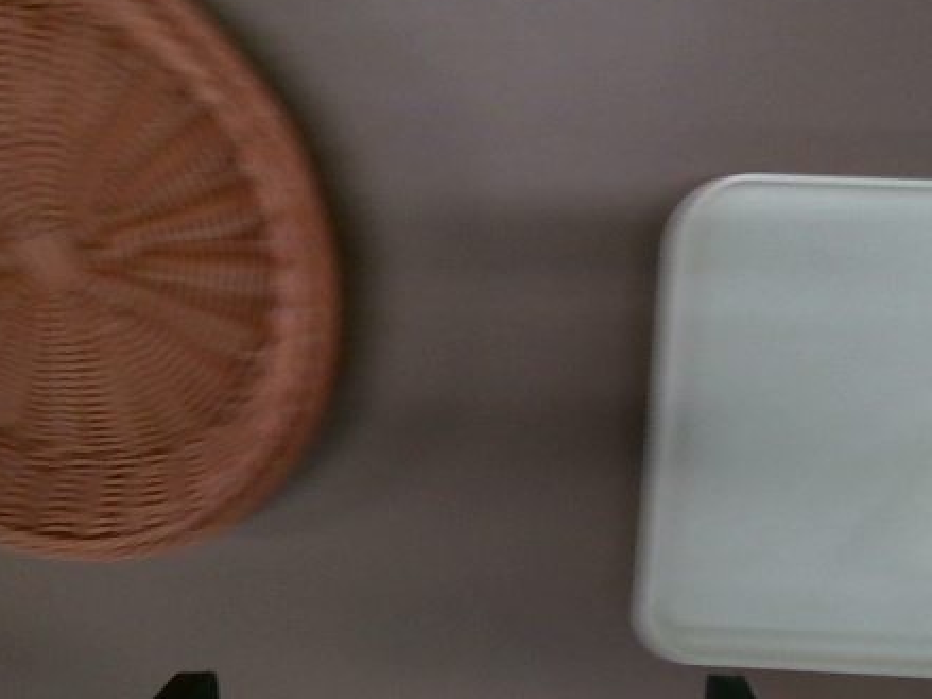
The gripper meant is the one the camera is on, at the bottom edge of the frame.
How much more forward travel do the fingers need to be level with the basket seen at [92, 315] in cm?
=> approximately 26.5 centimeters
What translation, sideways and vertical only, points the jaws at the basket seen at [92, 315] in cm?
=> left by 20.7 centimeters; up by 6.3 centimeters
